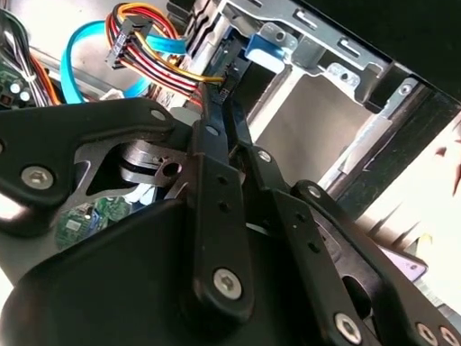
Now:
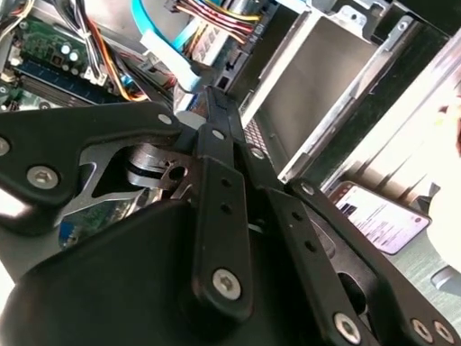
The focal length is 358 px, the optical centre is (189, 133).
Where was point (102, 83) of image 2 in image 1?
hidden
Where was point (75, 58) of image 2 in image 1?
[26, 97]
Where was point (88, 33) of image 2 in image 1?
[33, 76]
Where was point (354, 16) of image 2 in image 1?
[344, 76]
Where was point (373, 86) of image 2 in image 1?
[368, 162]
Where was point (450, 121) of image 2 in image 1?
[448, 167]
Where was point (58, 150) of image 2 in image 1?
on the gripper
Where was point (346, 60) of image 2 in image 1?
[334, 115]
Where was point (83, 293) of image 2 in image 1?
on the gripper
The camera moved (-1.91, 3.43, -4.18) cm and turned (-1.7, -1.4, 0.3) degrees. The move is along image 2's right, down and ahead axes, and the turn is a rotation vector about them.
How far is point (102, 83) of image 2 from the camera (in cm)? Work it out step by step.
Same point in image 1: hidden, so can't triangulate
Depth ≈ 33.6 cm
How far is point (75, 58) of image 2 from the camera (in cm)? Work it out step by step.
Same point in image 1: (26, 97)
Lens distortion: small
With the camera's turn undone = (26, 97) rotated by (1.7, 1.4, -0.3) degrees = (36, 88)
Disparity in x = 36 - 75 = -39 px
Pixels from centre = 36 - 189 = -153 px
Depth = (focal length × move right - pixels from centre × move ahead) / disparity = (358 × (-1.91) - (-153) × (-4.18)) / (-39) = (-683.78 - 639.54) / (-39) = -1323.32 / (-39) = 33.9 cm
